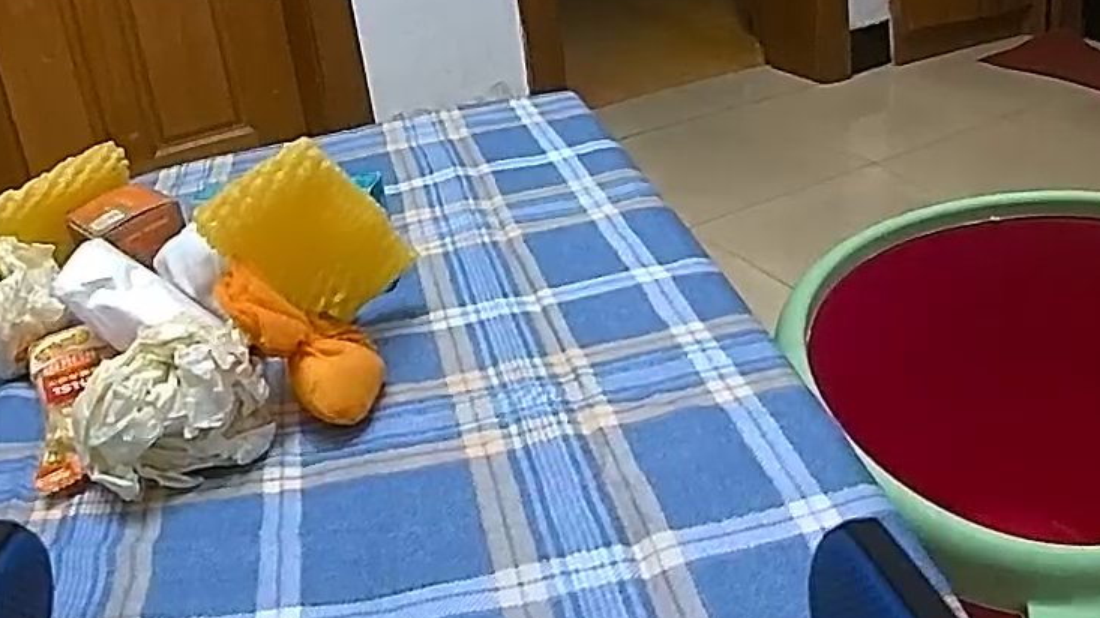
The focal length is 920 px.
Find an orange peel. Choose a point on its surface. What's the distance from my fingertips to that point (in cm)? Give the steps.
Where the fingertips would meet: at (434, 519), depth ≈ 12.9 cm
Orange peel: at (333, 371), depth ≈ 30.8 cm
Forward = object depth - fingertip depth = 30.8 - 12.9 = 17.9 cm
Right of the fingertips ≈ -3.2 cm
Down from the fingertips ≈ -0.1 cm
Distance = √(forward² + right² + down²) = √(17.9² + (-3.2)² + (-0.1)²) = 18.2 cm
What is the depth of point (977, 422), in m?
0.458
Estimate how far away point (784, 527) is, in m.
0.235
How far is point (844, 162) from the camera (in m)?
1.803
